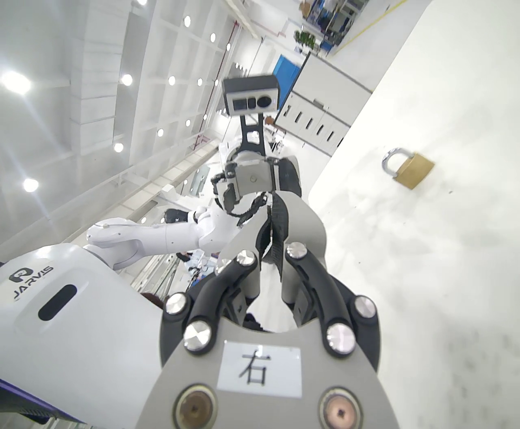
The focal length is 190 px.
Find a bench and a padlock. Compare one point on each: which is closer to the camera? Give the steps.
Bench: at (446, 265), depth: about 18.6 cm
Padlock: at (408, 168), depth: about 25.5 cm
Comparison: 18.6 < 25.5
Answer: bench
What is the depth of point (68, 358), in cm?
27.5
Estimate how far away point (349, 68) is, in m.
3.573
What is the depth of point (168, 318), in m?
0.063
